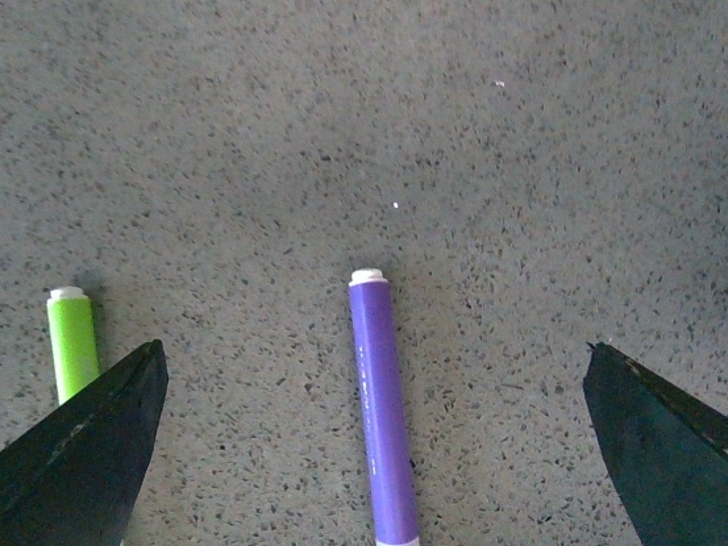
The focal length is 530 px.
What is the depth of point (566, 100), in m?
0.22
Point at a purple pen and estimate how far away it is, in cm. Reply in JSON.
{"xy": [383, 417], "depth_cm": 18.9}
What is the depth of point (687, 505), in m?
0.08
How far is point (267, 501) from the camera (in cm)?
19.4
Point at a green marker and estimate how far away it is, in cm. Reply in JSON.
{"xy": [67, 305], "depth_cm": 20.2}
